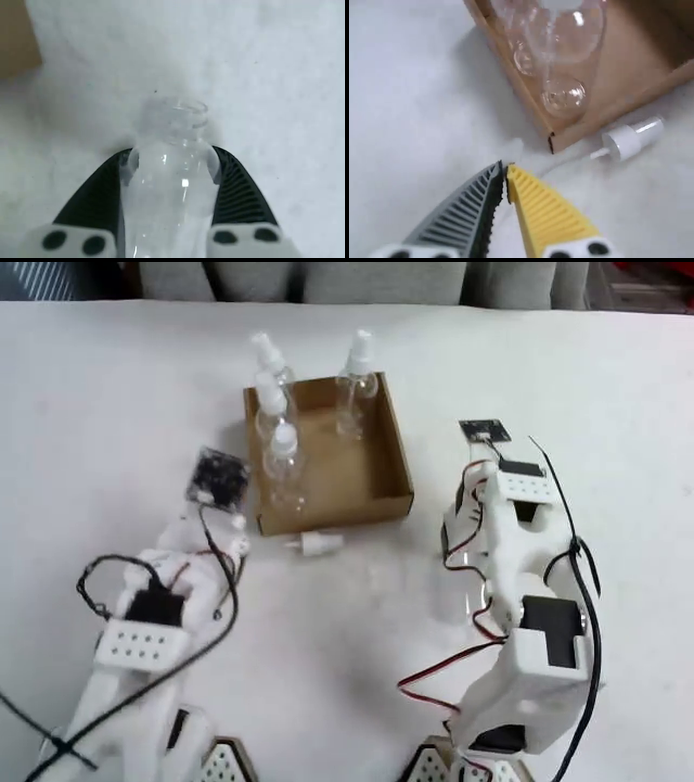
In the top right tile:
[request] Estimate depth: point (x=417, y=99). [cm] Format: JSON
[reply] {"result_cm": 27.5}
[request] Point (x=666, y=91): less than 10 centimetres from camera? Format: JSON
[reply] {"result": false}
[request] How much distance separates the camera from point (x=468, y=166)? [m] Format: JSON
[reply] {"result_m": 0.235}
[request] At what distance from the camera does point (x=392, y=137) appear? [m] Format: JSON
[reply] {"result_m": 0.262}
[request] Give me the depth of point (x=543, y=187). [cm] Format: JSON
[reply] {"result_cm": 11.3}
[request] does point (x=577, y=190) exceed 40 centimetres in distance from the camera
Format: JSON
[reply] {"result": false}
